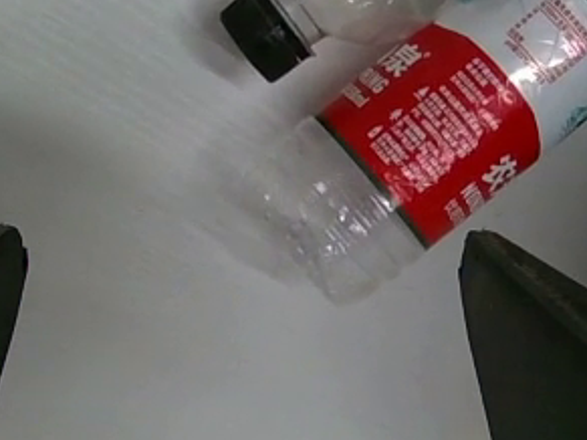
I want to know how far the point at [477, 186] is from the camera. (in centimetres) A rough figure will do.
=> Around 26 cm.
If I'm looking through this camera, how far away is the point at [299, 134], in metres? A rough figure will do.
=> Around 0.27 m.
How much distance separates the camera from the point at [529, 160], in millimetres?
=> Around 267 mm.
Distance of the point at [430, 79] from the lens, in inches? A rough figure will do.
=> Around 10 in.
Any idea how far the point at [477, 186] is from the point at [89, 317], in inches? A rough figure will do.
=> Around 6 in.
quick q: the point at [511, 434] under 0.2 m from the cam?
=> Yes.
